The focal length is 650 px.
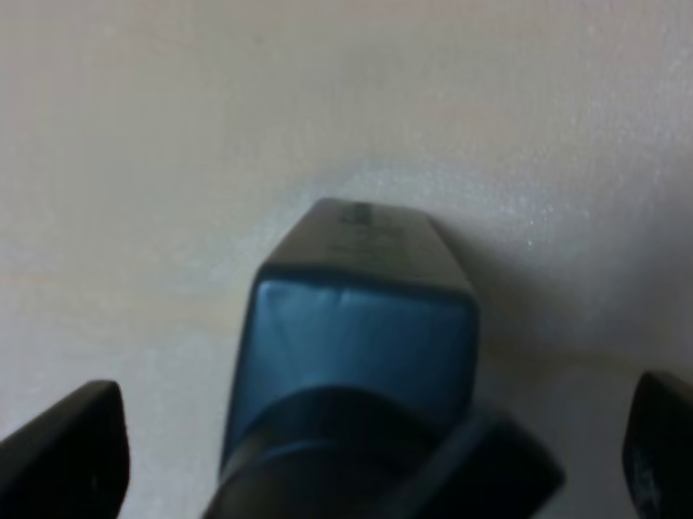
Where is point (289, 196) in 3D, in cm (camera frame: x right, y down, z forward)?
(-1.8, -1.9, 18.8)

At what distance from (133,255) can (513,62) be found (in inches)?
4.75

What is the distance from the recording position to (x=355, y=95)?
183 millimetres

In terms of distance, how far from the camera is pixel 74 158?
0.615 ft

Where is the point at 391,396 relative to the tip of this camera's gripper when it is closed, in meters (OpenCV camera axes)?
(0.002, -0.012, -0.034)

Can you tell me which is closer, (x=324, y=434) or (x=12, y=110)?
(x=324, y=434)

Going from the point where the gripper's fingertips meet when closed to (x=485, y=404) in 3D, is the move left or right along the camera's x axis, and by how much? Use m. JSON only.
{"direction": "right", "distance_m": 0.037}

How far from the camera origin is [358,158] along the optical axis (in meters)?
0.186

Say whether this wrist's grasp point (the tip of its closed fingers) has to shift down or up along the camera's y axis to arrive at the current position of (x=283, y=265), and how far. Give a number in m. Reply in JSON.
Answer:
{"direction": "up", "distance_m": 0.030}

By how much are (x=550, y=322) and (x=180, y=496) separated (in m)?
0.120

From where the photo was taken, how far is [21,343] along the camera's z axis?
19.7 centimetres

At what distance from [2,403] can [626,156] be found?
0.645ft

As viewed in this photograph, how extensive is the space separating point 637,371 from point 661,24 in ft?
0.322

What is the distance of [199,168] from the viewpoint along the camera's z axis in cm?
18.7

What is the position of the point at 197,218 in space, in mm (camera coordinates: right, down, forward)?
(-45, -13, 190)

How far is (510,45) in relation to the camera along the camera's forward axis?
18.1cm

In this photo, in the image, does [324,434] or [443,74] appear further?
[443,74]

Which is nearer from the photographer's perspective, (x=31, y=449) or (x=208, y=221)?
(x=31, y=449)

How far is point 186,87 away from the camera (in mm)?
184

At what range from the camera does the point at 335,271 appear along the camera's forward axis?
0.090 meters

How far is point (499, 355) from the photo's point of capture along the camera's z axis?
196 millimetres

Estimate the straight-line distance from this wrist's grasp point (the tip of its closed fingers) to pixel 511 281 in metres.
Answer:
0.084

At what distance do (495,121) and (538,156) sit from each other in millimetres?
16

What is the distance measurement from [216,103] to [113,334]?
75mm

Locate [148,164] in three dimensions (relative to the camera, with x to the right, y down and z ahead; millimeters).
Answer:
(-58, -28, 187)
